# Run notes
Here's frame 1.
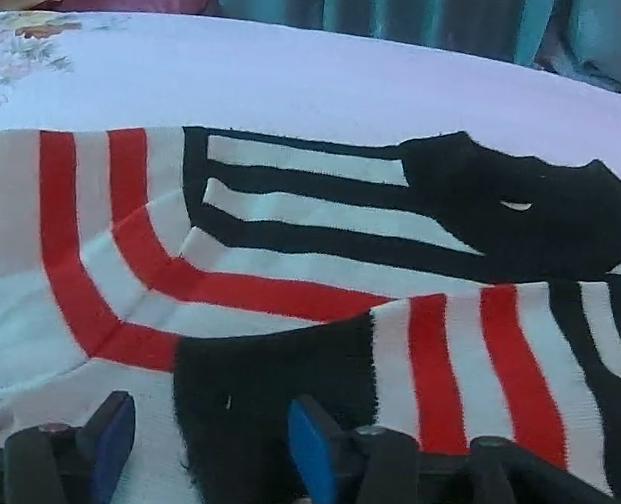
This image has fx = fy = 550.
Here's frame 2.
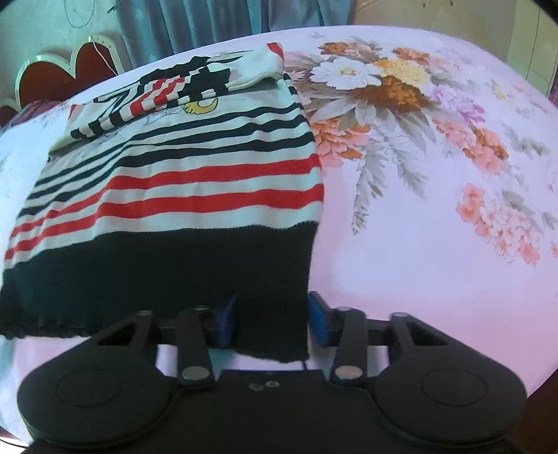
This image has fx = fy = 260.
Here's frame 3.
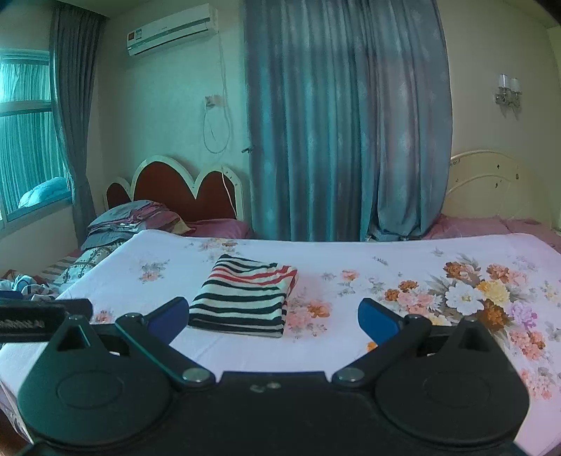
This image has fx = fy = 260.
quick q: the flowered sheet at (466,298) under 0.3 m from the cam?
Nope
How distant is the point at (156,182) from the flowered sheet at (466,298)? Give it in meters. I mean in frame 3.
2.230
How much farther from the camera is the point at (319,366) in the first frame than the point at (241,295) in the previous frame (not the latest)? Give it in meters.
0.038
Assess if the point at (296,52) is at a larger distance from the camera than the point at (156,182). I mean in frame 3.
Nope
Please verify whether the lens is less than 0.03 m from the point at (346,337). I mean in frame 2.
Nope
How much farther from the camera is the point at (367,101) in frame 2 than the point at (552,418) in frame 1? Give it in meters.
0.103
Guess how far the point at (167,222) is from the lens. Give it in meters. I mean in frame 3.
1.741
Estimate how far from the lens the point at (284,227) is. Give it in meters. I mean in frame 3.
1.964
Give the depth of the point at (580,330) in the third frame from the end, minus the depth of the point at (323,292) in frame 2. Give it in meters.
0.067
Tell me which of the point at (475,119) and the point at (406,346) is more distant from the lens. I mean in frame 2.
point at (475,119)
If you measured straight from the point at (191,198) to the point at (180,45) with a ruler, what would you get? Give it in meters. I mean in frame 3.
1.368
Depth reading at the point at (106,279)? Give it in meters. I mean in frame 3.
0.706
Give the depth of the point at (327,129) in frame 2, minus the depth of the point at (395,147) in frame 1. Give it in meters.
-0.059
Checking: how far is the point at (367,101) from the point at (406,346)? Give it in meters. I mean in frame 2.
0.312
